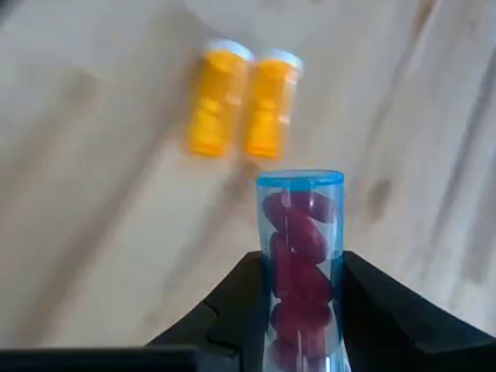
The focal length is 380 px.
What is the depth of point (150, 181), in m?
0.207
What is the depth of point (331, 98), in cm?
27.2
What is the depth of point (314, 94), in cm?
26.4
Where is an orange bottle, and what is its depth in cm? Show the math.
Position in the image: (227, 56)
Opposite edges: (201, 153), (232, 42)
Size in the image = √((232 − 201)² + (153 − 42)²) = 115 px
Real size ≈ 6.4 cm
Depth = focal length × real size / size in the image = 380 × 6.4 / 115 = 21.1 cm
